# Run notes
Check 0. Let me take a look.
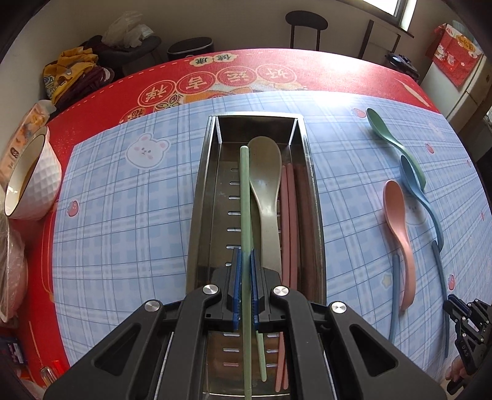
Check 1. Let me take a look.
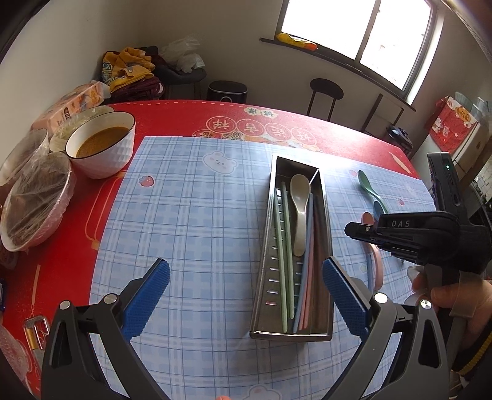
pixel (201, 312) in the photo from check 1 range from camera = 19.4 centimetres
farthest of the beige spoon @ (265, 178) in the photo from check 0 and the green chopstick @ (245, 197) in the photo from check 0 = The beige spoon
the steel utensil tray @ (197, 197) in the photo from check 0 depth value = 14.1 centimetres
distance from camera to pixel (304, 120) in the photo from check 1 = 53.5 centimetres
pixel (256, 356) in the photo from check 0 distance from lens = 12.6 centimetres
